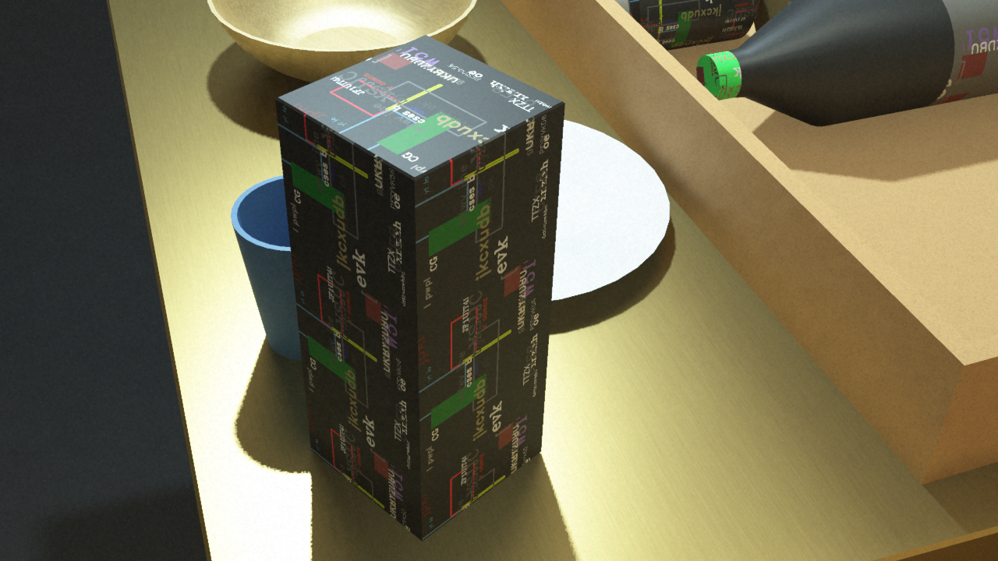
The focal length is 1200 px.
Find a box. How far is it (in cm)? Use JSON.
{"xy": [422, 272], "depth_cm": 43.5}
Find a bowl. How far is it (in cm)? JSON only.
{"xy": [334, 29], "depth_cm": 90.1}
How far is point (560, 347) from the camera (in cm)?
62.9
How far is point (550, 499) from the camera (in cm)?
54.6
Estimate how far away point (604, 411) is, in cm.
59.2
